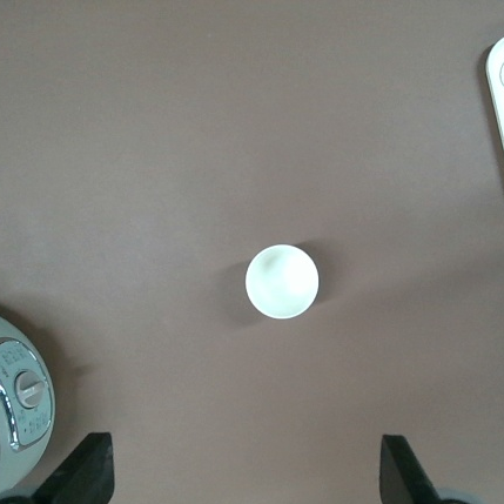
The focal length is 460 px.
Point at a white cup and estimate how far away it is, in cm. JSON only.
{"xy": [283, 275], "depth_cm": 53.7}
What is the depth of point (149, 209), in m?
0.551
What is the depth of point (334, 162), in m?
0.547
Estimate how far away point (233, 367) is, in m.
0.573
